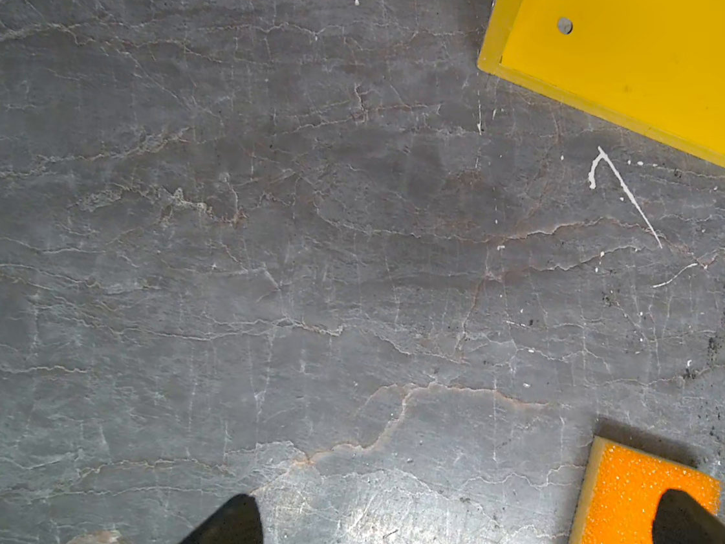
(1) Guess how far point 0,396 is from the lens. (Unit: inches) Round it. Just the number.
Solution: 10
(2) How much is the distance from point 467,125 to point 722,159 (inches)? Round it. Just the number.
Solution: 6
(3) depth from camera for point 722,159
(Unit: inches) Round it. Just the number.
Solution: 9
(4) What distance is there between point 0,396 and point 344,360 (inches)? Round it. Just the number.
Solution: 7
